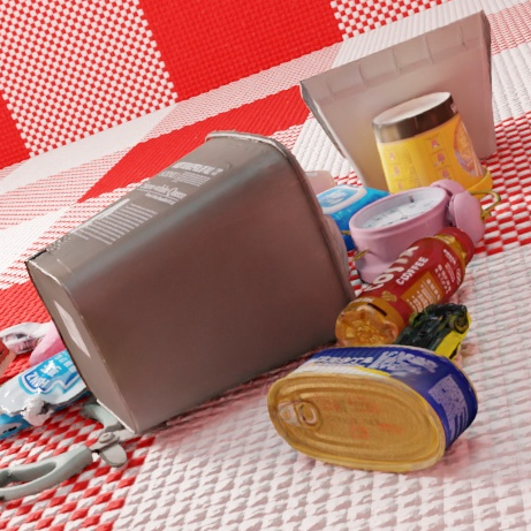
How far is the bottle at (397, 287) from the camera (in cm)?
90.0
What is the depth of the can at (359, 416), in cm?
71.2
